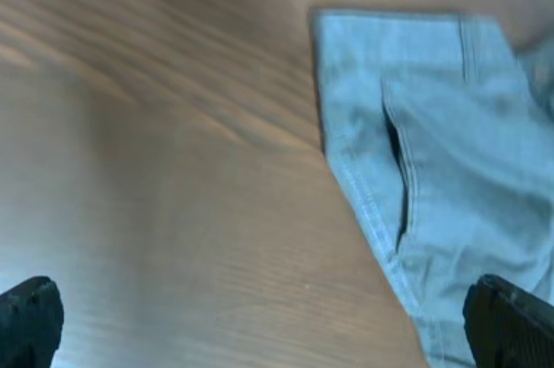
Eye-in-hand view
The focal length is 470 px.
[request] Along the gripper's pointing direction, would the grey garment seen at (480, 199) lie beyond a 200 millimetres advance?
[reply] Yes.
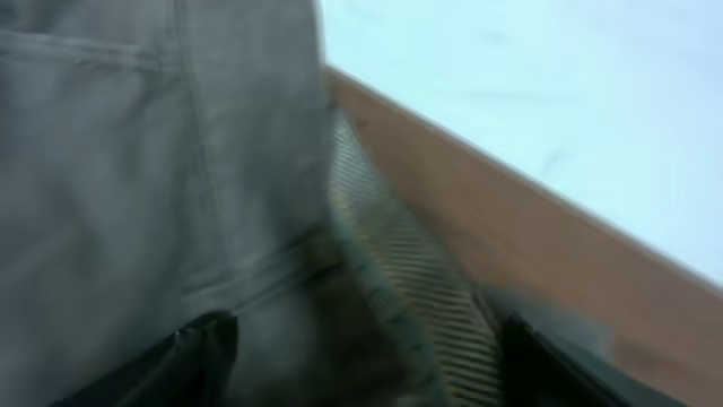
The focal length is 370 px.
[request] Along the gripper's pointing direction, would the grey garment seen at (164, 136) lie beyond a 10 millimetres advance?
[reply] Yes.
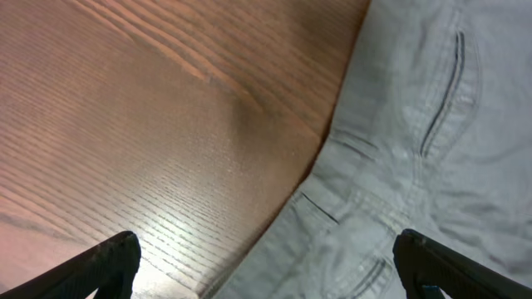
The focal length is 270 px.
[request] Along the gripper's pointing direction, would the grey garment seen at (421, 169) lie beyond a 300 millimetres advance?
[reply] No.
